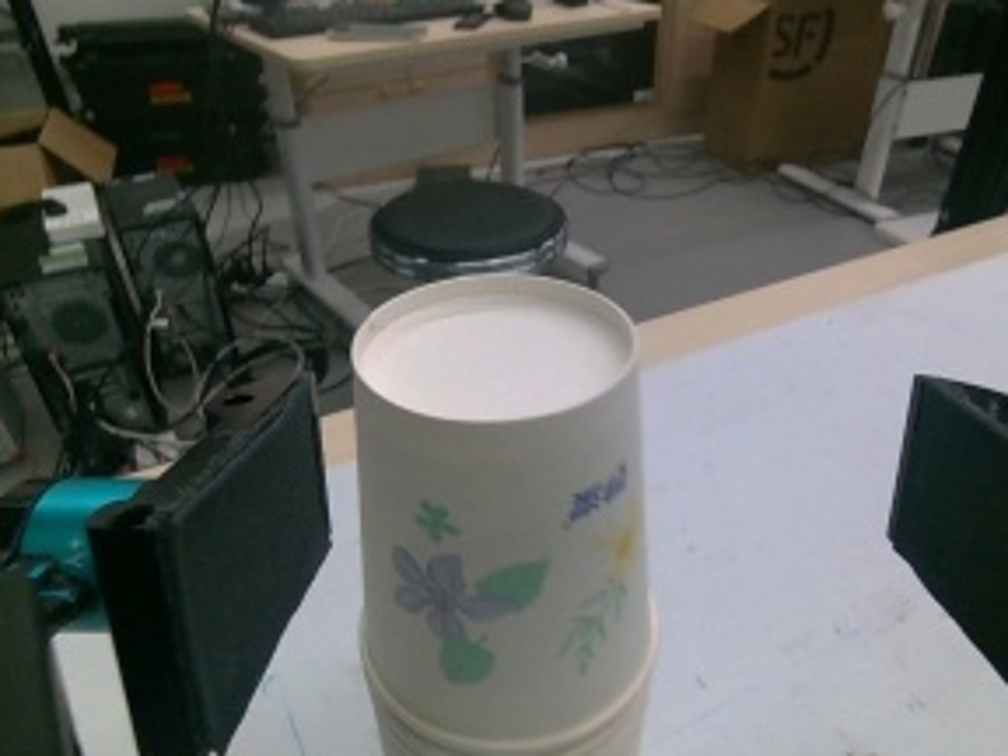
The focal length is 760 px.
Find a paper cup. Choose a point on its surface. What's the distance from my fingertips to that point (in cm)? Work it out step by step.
Where the fingertips would meet: pixel (607, 459), depth ~ 11.4 cm
Paper cup: pixel (509, 628), depth ~ 14.3 cm
Forward = object depth - fingertip depth = 14.3 - 11.4 = 2.9 cm
Right of the fingertips ~ -1.6 cm
Down from the fingertips ~ 3.4 cm
Distance = sqrt(forward**2 + right**2 + down**2) = sqrt(2.9**2 + (-1.6)**2 + 3.4**2) = 4.7 cm
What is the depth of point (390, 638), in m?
0.158
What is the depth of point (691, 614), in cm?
32.0
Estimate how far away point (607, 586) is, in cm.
14.8
